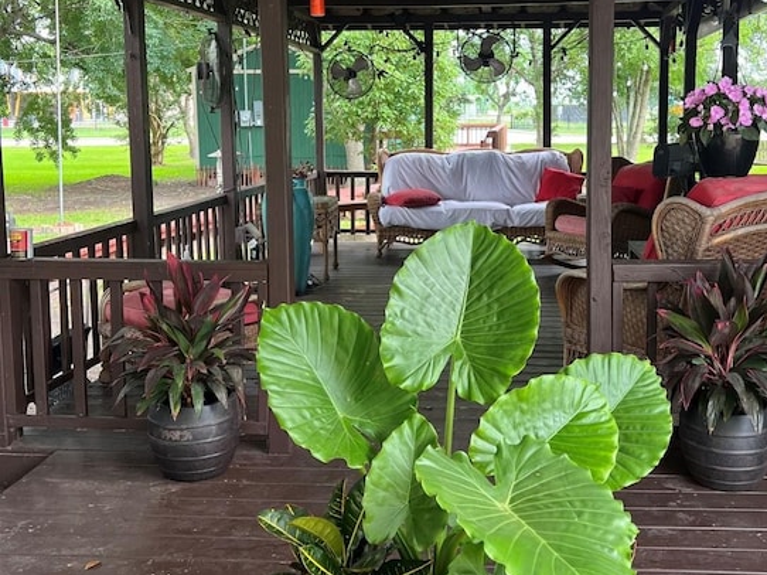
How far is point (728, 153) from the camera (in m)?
4.086
